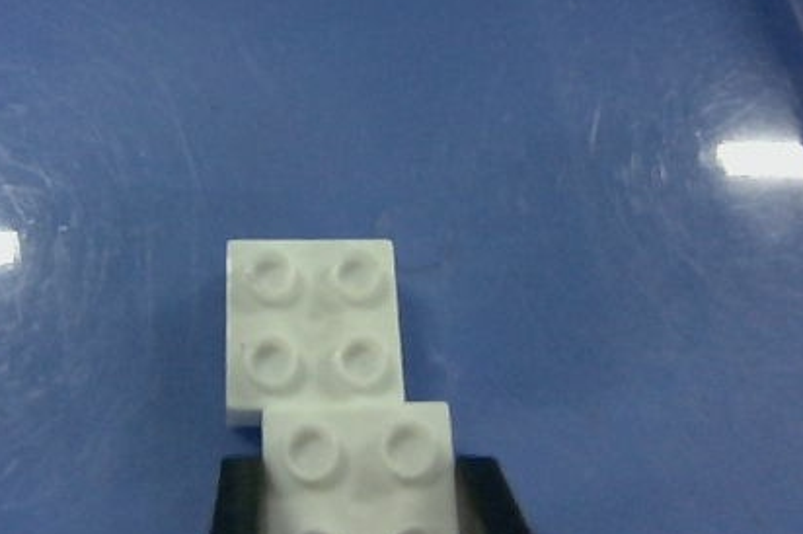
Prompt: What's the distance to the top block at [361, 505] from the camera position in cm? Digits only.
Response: 14.7

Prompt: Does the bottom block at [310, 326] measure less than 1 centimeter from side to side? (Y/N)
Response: N

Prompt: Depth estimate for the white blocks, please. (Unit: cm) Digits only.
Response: 15.2

